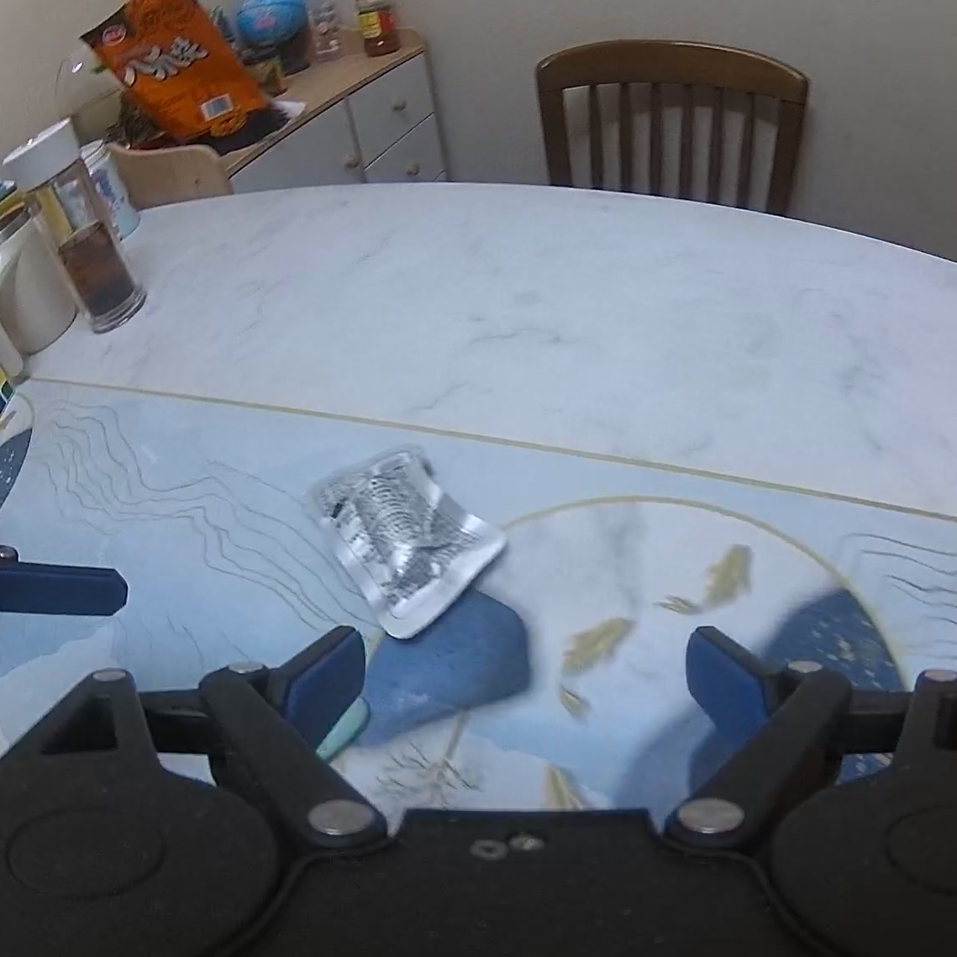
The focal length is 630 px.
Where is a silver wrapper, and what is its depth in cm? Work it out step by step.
Position in the image: (404, 540)
Edges: (351, 576), (439, 488)
Size in pixels = √((439 - 351)² + (576 - 488)²) = 124 px
Physical size ≈ 6.0 cm
Depth = focal length × physical size / size in pixels = 630 × 6.0 / 124 = 30.5 cm
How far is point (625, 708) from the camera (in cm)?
24.5
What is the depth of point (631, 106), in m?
0.926
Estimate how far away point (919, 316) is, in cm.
38.4
